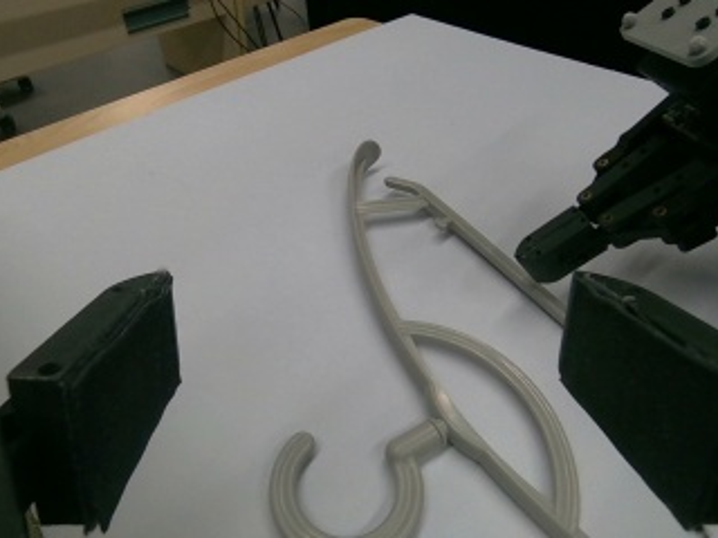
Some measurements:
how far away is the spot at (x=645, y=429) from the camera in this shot 8.0 centimetres
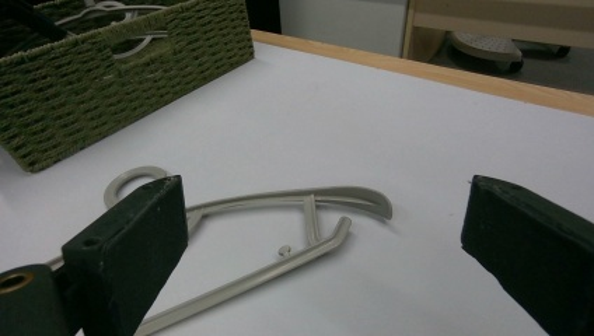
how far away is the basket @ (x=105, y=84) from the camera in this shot 38.1 centimetres
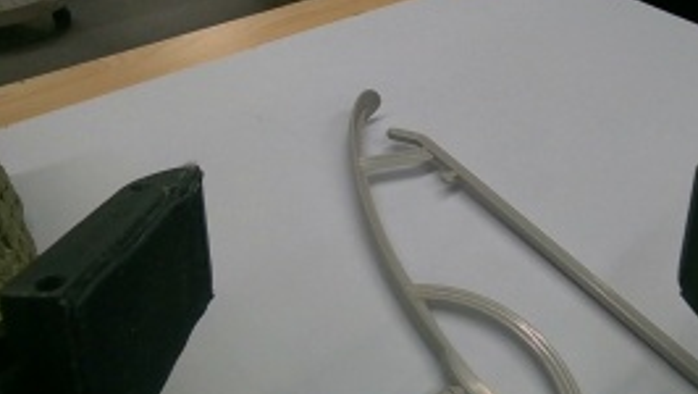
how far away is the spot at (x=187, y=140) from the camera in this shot 40.6 centimetres
